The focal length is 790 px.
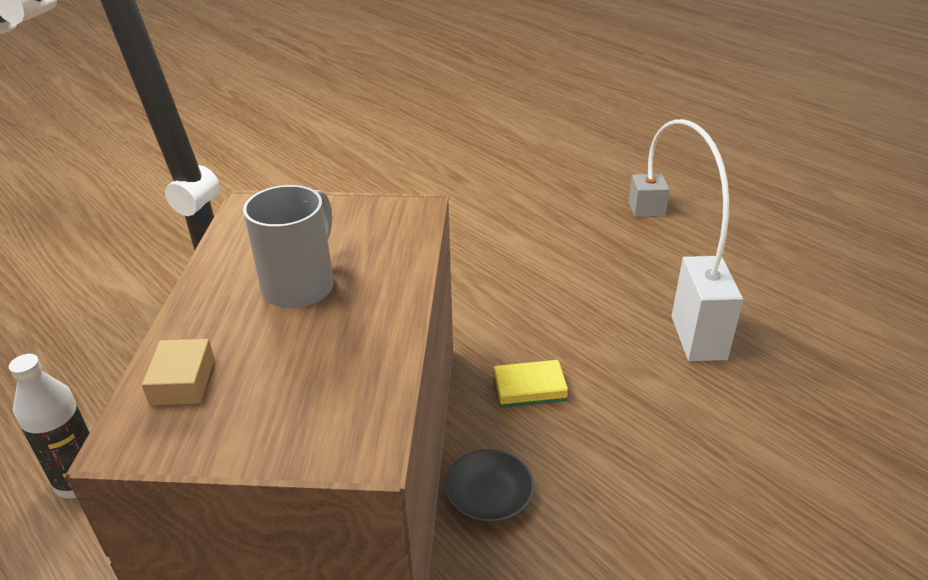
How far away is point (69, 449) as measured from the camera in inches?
36.92

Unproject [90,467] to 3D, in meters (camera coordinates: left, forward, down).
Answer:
(0.319, 0.674, 0.151)

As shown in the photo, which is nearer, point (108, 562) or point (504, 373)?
point (108, 562)

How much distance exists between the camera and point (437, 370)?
92.7 cm

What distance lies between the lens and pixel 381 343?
31.23 inches

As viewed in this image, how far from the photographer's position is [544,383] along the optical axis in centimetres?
109.4

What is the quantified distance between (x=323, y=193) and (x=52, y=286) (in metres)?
0.719

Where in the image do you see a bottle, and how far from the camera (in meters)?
(48,420), 0.902 meters

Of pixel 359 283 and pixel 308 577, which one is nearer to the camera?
pixel 308 577

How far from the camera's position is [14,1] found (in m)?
1.059

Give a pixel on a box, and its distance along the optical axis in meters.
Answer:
(178, 372), 0.724 meters

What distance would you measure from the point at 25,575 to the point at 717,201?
1.259 meters

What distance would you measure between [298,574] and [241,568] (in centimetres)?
5.3

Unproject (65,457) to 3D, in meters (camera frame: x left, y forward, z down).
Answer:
(0.475, 0.940, 0.199)

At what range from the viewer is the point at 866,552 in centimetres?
90.5

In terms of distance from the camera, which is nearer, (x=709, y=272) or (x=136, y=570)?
(x=136, y=570)

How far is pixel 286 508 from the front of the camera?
2.204ft

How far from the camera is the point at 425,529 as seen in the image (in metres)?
0.832

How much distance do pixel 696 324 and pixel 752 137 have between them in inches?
30.35
